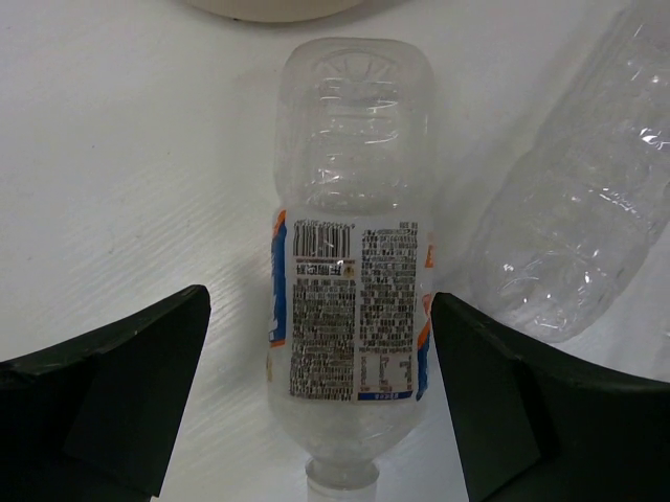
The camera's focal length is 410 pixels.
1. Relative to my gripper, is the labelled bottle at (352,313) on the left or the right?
right
